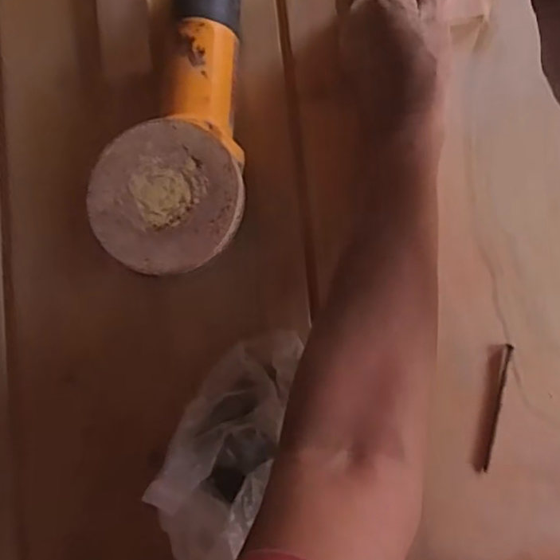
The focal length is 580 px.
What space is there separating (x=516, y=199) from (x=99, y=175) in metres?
0.31

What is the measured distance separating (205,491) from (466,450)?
199 millimetres

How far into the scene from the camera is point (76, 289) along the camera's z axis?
50.7 cm

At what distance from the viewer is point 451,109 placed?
46.0 centimetres

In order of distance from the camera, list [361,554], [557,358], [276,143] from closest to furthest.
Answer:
[361,554]
[557,358]
[276,143]

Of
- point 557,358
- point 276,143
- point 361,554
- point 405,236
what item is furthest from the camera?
point 276,143

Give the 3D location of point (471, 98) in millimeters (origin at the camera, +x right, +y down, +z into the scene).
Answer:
(154, -146, 459)

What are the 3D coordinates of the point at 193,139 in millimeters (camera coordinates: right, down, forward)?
(-57, -94, 390)

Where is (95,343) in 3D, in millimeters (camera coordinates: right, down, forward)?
(-154, 53, 497)

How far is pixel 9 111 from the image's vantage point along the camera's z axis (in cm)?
53.8

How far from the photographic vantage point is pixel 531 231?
0.45 metres

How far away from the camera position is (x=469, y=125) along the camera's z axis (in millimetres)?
458

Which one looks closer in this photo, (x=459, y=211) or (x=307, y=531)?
(x=307, y=531)

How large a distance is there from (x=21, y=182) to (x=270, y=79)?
238mm

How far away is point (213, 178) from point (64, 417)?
24.9 cm

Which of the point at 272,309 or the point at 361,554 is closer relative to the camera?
the point at 361,554

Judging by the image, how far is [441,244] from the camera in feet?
1.50

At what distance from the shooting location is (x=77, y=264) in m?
0.51

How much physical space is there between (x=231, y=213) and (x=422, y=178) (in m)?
0.13

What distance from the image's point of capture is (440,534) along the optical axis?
439 millimetres

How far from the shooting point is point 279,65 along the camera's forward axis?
49.6 centimetres

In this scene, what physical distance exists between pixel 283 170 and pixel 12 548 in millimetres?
379

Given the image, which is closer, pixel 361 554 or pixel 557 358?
pixel 361 554
